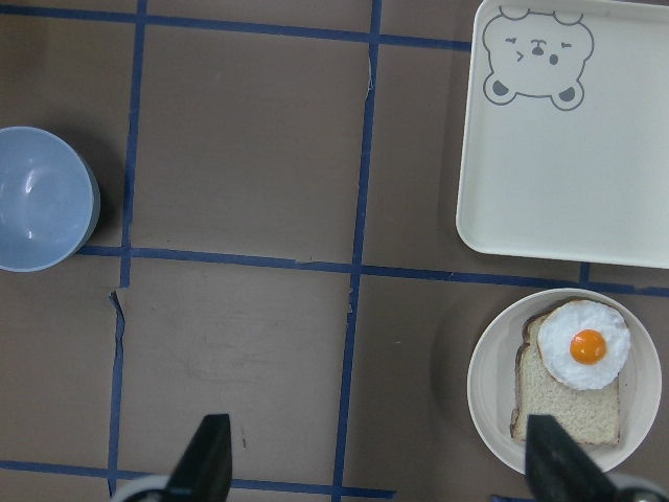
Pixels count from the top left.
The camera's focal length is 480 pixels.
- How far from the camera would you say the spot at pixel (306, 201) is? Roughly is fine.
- approximately 0.50 m
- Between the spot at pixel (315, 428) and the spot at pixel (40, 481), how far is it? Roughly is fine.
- approximately 0.30 m
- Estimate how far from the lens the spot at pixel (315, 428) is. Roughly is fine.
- approximately 0.51 m
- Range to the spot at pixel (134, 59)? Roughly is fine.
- approximately 0.49 m
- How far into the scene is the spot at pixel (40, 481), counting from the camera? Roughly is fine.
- approximately 0.51 m
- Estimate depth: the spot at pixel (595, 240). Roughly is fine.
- approximately 0.50 m
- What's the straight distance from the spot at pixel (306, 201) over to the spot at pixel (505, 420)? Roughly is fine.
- approximately 0.31 m
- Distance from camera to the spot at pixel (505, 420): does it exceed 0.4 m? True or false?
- true
